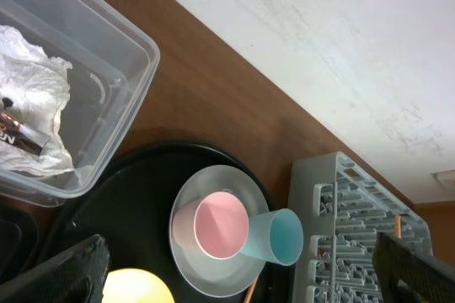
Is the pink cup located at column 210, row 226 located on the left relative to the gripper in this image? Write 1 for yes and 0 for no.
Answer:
1
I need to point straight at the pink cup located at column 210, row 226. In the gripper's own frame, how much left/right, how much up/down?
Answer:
Aligning the claw with the pink cup located at column 210, row 226 in gripper coordinates takes 39 mm to the left and 156 mm down.
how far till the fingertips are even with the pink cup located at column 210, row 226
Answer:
To be level with the pink cup located at column 210, row 226, the gripper must still advance 188 mm.
